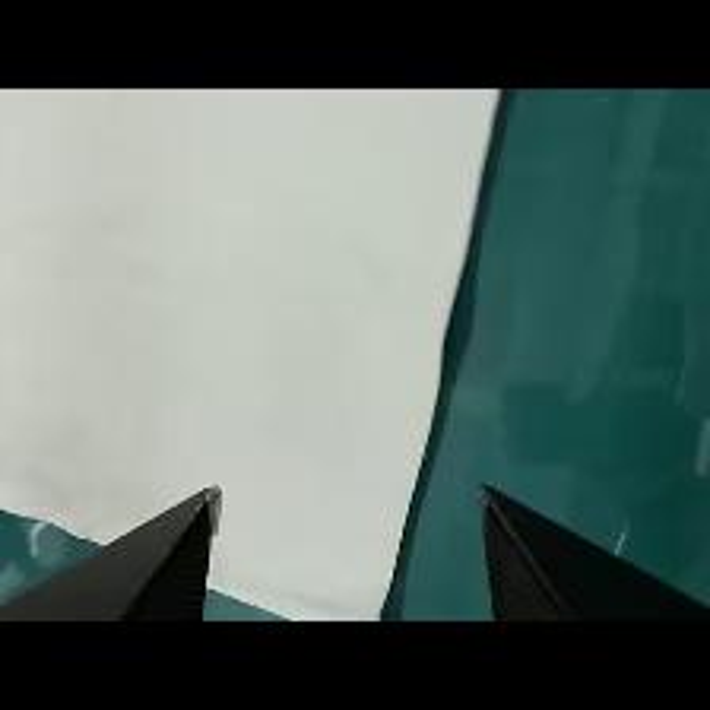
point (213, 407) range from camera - 0.355 m
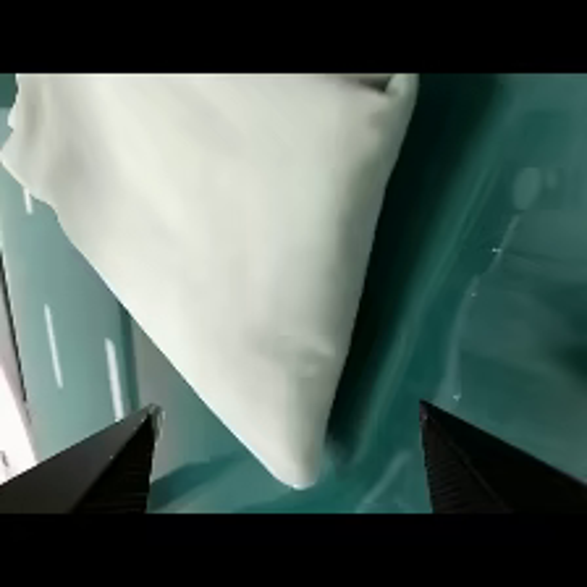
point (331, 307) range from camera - 0.180 m
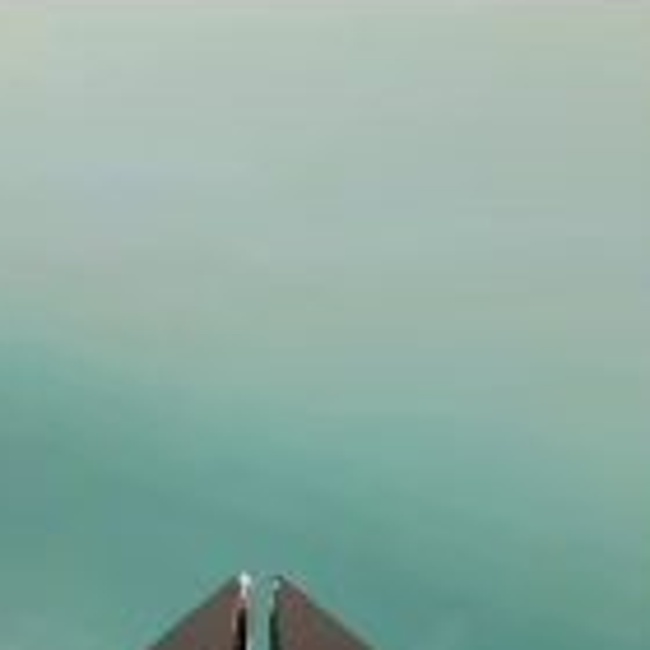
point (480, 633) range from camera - 0.360 m
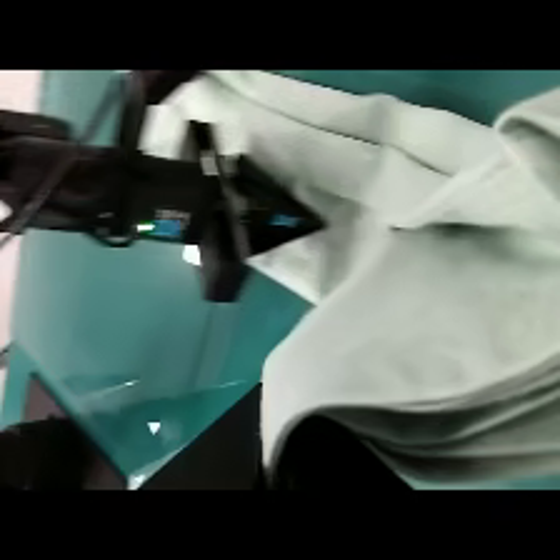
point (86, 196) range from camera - 0.342 m
